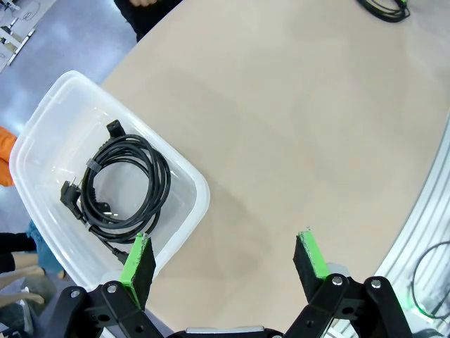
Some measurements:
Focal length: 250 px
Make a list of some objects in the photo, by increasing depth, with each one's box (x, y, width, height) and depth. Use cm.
coiled black power cable: [61, 120, 110, 141]; 37.0 cm
white plastic bin: [10, 71, 200, 218]; 40.5 cm

